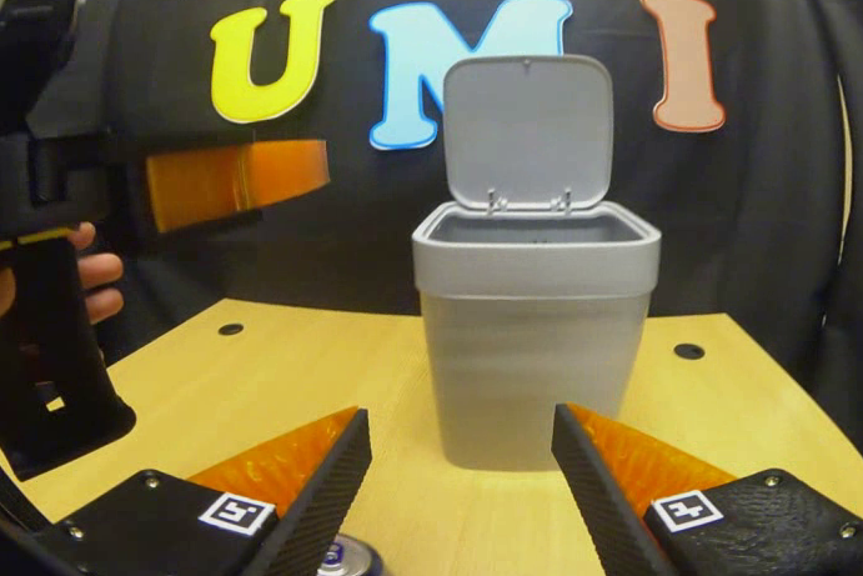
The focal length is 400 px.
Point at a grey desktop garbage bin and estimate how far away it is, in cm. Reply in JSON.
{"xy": [532, 251], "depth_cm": 25.7}
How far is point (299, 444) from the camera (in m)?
0.11
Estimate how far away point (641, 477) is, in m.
0.09
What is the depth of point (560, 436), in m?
0.13
